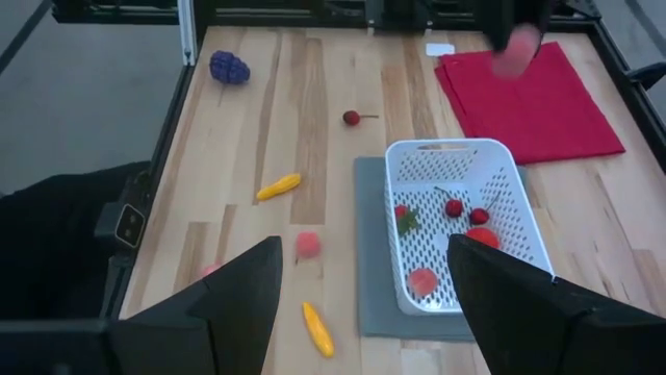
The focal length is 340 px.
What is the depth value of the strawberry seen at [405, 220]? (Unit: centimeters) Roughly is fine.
41 cm
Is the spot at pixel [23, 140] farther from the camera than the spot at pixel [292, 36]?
yes
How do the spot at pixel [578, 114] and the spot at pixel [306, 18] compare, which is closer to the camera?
the spot at pixel [578, 114]
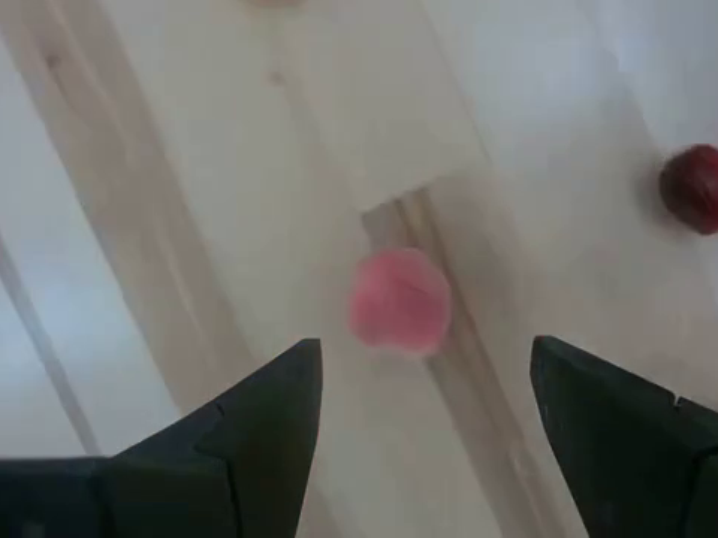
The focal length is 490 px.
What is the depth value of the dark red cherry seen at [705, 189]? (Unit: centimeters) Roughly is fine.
12 cm
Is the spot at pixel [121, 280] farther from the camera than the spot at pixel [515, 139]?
yes
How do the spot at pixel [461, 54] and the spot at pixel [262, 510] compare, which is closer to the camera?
the spot at pixel [262, 510]
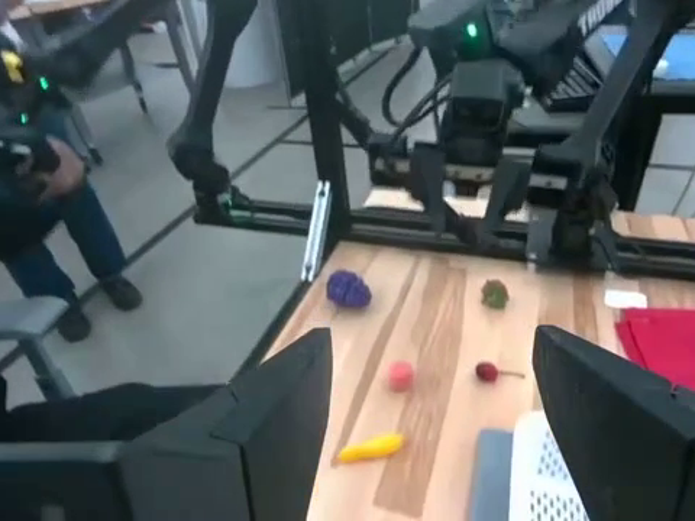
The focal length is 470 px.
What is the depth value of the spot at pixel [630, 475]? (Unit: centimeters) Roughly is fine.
7 cm
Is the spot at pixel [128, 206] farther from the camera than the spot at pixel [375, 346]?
yes
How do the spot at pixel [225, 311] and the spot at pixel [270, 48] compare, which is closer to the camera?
the spot at pixel [225, 311]
